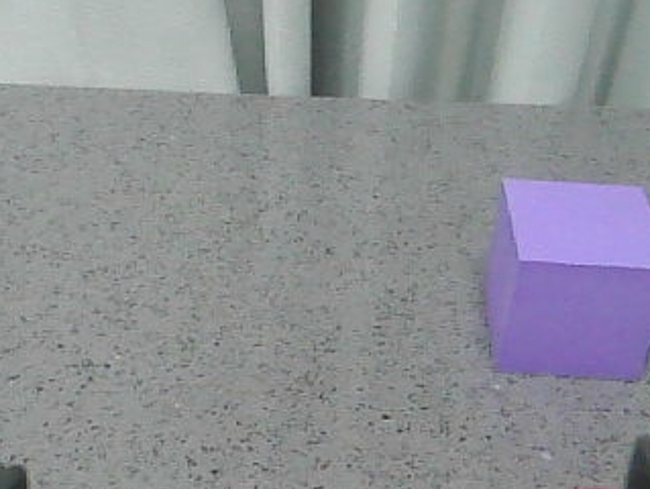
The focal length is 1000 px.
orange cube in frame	no
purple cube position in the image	(579, 278)
